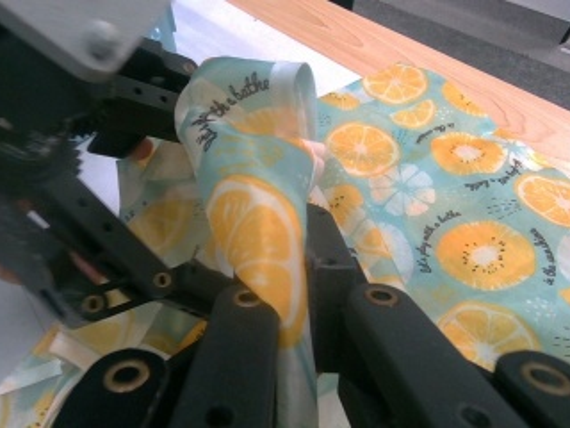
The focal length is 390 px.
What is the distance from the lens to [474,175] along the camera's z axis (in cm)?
25.6

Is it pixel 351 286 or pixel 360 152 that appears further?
pixel 360 152

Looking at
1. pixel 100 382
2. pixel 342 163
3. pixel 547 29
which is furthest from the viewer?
pixel 547 29

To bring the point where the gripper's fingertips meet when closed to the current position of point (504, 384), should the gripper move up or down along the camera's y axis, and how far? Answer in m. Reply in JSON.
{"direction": "down", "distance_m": 0.018}

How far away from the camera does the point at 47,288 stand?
0.102m

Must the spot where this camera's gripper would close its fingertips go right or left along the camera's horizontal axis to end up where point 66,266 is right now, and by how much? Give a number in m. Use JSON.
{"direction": "left", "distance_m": 0.061}

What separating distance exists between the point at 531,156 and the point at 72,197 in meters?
0.278

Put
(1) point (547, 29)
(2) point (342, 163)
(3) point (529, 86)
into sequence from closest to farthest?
(2) point (342, 163), (3) point (529, 86), (1) point (547, 29)

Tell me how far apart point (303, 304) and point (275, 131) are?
5.2 centimetres

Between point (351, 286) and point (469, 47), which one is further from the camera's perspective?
point (469, 47)

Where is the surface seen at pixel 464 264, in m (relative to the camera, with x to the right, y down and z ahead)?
(0.099, 0.028, 0.223)

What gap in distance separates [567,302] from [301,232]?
181 mm

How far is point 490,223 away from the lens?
0.773ft

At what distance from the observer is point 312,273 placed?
82 mm

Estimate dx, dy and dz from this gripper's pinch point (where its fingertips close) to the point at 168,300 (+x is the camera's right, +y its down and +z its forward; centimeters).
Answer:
(-3.5, 2.0, 0.2)

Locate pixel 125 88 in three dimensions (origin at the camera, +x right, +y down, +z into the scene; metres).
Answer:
(-0.052, -0.041, 0.123)

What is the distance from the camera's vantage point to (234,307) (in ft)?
0.230

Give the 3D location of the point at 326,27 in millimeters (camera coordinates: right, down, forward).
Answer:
(43, -196, 410)

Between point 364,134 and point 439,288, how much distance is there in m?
0.124

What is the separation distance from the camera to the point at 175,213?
0.184m

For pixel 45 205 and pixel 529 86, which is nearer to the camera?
pixel 45 205

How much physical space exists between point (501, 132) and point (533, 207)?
7.2 cm

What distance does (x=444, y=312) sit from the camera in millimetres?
208

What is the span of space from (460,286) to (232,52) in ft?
0.913

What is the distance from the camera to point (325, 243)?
90mm

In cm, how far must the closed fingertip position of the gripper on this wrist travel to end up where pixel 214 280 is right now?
2.7

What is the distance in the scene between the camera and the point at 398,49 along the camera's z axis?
1.265 ft
